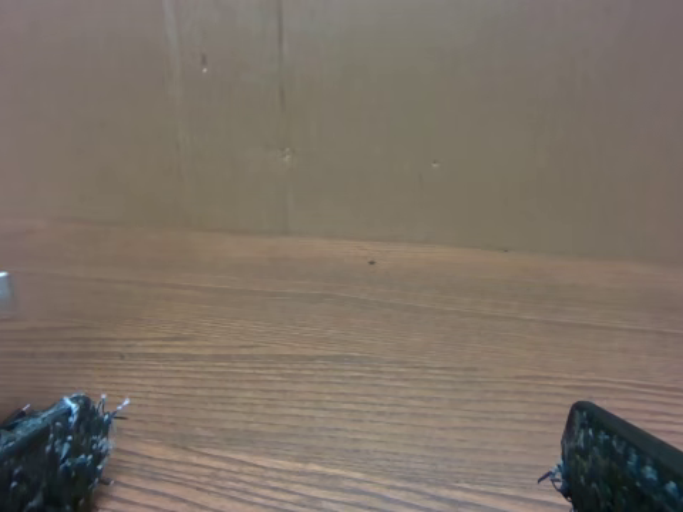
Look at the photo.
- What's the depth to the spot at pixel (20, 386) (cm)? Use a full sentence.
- In camera coordinates, the spot at pixel (20, 386) has a depth of 37.1 cm.
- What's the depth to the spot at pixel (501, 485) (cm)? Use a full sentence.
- In camera coordinates, the spot at pixel (501, 485) has a depth of 29.3 cm.
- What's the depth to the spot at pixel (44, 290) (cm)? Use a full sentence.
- In camera coordinates, the spot at pixel (44, 290) has a depth of 50.8 cm.
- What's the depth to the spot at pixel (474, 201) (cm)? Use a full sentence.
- In camera coordinates, the spot at pixel (474, 201) has a depth of 59.6 cm.
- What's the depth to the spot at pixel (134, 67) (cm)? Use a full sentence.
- In camera coordinates, the spot at pixel (134, 67) has a depth of 58.7 cm.
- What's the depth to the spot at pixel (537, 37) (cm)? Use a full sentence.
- In camera coordinates, the spot at pixel (537, 37) has a depth of 51.1 cm.
